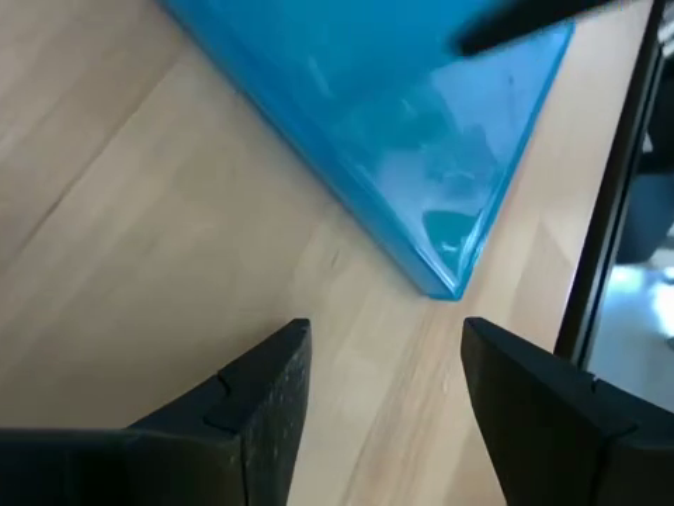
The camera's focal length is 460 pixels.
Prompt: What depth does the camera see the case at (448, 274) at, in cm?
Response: Somewhere near 13.9cm.

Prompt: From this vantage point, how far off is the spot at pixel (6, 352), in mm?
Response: Maybe 72mm.

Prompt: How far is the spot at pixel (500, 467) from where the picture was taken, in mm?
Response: 84mm.

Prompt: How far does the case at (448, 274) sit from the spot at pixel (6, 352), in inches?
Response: It comes to 4.3in.

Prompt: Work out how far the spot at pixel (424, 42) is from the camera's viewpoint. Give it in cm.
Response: The depth is 13.9cm.

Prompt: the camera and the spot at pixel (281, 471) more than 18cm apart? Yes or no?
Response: no

